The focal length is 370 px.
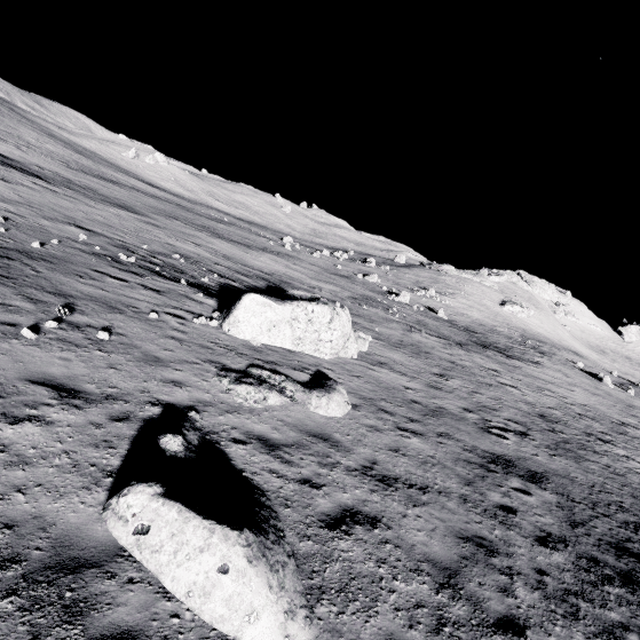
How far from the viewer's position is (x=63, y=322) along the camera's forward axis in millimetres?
9870

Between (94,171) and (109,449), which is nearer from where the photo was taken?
(109,449)

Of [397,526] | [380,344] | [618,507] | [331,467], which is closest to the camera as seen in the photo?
[397,526]

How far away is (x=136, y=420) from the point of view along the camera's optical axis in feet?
23.9

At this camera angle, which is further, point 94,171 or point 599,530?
point 94,171

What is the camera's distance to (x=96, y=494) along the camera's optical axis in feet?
17.9

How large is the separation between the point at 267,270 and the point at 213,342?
20.8 metres

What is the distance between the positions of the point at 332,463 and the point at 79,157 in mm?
62688

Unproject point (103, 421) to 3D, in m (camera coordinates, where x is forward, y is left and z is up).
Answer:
(6.93, 4.00, -1.91)

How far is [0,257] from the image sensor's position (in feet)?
40.6

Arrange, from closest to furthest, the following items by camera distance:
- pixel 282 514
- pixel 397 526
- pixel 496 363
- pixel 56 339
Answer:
pixel 282 514 → pixel 397 526 → pixel 56 339 → pixel 496 363

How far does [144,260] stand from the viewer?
753 inches

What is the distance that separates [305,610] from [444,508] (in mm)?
4781

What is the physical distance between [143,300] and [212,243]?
2126 cm

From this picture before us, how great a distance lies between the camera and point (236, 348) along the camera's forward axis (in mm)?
12690

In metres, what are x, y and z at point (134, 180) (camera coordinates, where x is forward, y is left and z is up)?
(59.88, 28.96, 21.77)

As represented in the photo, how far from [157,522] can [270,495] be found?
2.28 m

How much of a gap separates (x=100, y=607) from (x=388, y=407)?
34.3 feet

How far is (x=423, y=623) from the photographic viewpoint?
17.1 feet

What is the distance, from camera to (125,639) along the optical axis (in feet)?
12.7

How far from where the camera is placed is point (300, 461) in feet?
26.1

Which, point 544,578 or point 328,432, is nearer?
point 544,578

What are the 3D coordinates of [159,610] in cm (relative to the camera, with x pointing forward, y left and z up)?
(423, 186, -339)
